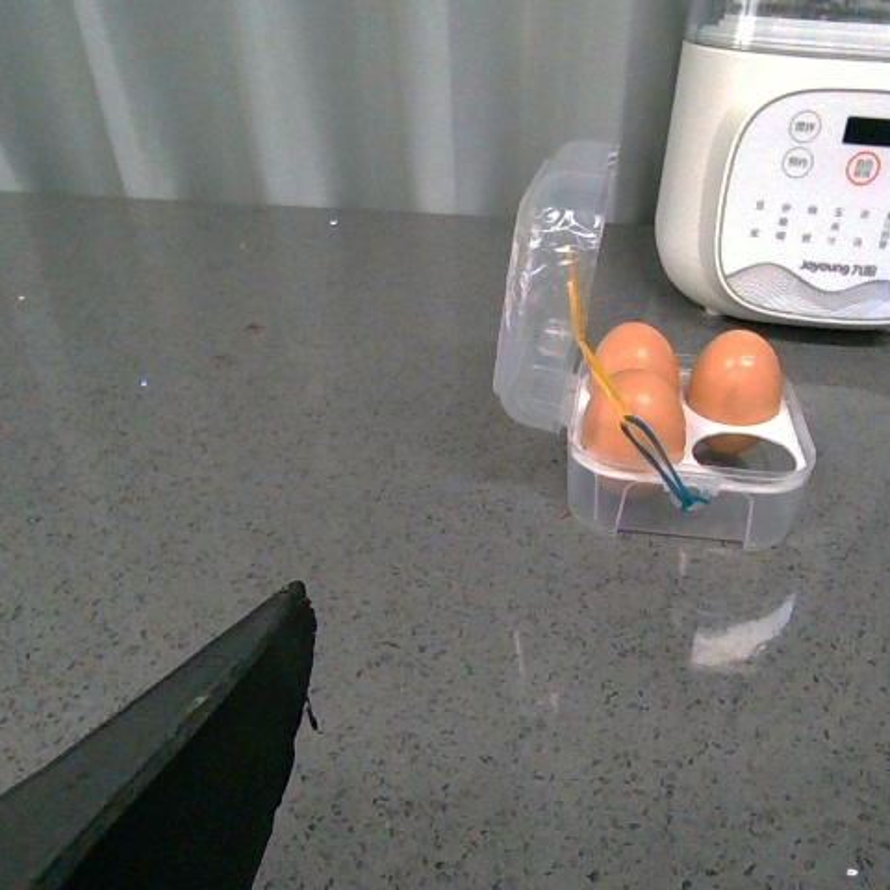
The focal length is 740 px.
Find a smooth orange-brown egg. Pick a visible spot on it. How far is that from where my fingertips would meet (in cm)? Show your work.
Where the fingertips would meet: pixel (613, 611), depth ≈ 10.2 cm
Smooth orange-brown egg: pixel (633, 347), depth ≈ 32.4 cm
Forward = object depth - fingertip depth = 32.4 - 10.2 = 22.2 cm
Right of the fingertips ≈ 2.8 cm
Down from the fingertips ≈ -6.9 cm
Total distance = √(forward² + right² + down²) = √(22.2² + 2.8² + (-6.9)²) = 23.4 cm
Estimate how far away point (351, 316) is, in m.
0.498
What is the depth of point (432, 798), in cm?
20.8
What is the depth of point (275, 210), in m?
0.716
